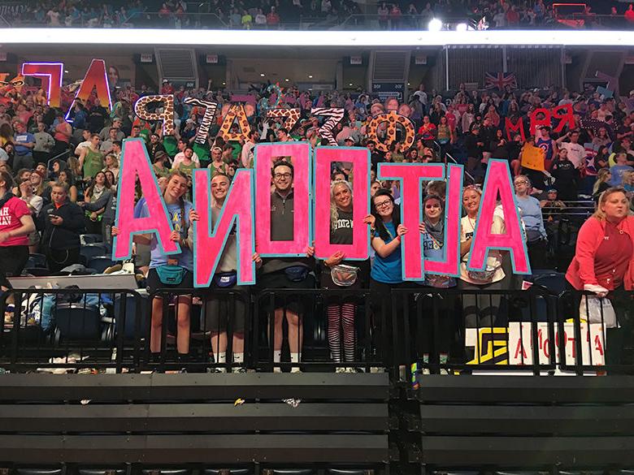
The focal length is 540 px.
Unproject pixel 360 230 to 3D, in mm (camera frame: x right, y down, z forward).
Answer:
(414, -70, 5113)

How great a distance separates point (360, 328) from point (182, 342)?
5.58 feet

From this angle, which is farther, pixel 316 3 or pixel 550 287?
pixel 316 3

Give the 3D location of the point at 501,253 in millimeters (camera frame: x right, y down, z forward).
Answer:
(1866, 165, 5441)

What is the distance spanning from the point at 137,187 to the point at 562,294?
595 cm

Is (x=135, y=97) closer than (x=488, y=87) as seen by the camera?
Yes

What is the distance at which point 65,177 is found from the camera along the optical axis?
10.0 meters

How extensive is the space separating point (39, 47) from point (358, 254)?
87.4 feet

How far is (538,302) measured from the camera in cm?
586

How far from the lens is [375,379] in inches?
178

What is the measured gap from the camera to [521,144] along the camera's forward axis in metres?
12.8

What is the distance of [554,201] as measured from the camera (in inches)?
400

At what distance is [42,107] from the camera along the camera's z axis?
48.2ft

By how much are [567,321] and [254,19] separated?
23.6 m

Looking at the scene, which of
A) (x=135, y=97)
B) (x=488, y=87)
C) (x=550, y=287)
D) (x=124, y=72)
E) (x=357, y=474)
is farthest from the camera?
(x=124, y=72)

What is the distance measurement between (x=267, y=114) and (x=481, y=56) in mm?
15179

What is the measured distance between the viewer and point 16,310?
4.57 m

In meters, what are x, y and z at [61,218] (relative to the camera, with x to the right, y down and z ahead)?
(-3.56, -0.27, 7.48)

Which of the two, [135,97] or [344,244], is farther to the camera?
[135,97]

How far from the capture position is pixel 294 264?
514 cm

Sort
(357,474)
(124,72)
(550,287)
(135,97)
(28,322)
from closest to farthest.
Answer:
1. (357,474)
2. (28,322)
3. (550,287)
4. (135,97)
5. (124,72)

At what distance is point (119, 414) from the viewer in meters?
4.41

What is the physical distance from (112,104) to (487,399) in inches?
671
